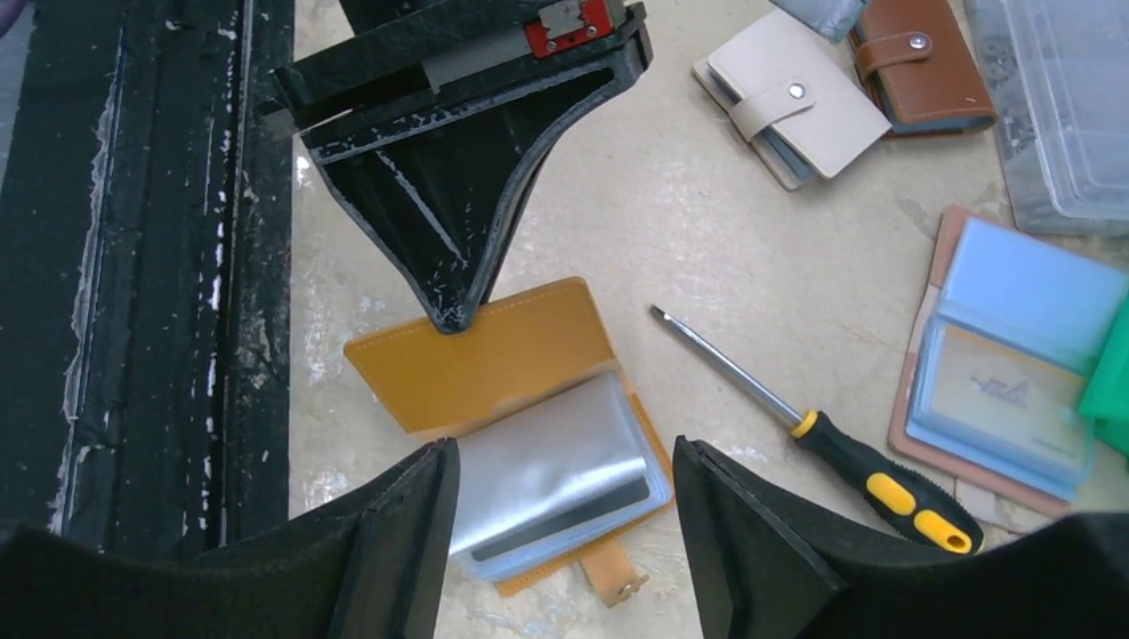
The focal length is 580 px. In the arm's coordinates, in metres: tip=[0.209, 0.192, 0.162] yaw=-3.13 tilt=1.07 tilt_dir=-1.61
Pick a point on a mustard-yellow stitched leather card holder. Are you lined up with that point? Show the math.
Mustard-yellow stitched leather card holder: pixel (481, 366)
Where the gripper would land if it went straight down: (548, 449)
Offset right in the picture ~ -0.029 m
Offset up in the picture ~ 0.032 m
Picture right, in the arm's axes = (cos(yaw), sin(yaw)) = (cos(-3.13), sin(-3.13)) = (-1.000, -0.012)
Picture up, in the arm's axes = (-sin(yaw), cos(yaw)) = (0.012, -1.000)
Move = offset right * picture right + offset up * picture up = -0.029 * (-1.000, -0.012) + 0.032 * (0.012, -1.000) = (0.029, -0.032) m
Target = tip + move = (0.209, 0.192) + (0.029, -0.032) = (0.238, 0.160) m
Distance to move = sqrt(0.029**2 + (-0.032)**2) = 0.043 m
Lined up (within 0.02 m)? 0.043 >= 0.02, so no
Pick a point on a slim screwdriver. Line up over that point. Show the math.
Slim screwdriver: pixel (814, 426)
Where the gripper would land if it went straight down: (548, 449)
Offset right in the picture ~ 0.137 m
Offset up in the picture ~ 0.013 m
Picture right, in the arm's axes = (cos(yaw), sin(yaw)) = (cos(-3.13), sin(-3.13)) = (-1.000, -0.012)
Picture up, in the arm's axes = (-sin(yaw), cos(yaw)) = (0.012, -1.000)
Move = offset right * picture right + offset up * picture up = 0.137 * (-1.000, -0.012) + 0.013 * (0.012, -1.000) = (-0.137, -0.015) m
Target = tip + move = (0.209, 0.192) + (-0.137, -0.015) = (0.072, 0.177) m
Distance to move = sqrt((-0.137)**2 + (-0.015)**2) = 0.138 m
Already lined up (within 0.02 m)? 0.138 >= 0.02, so no
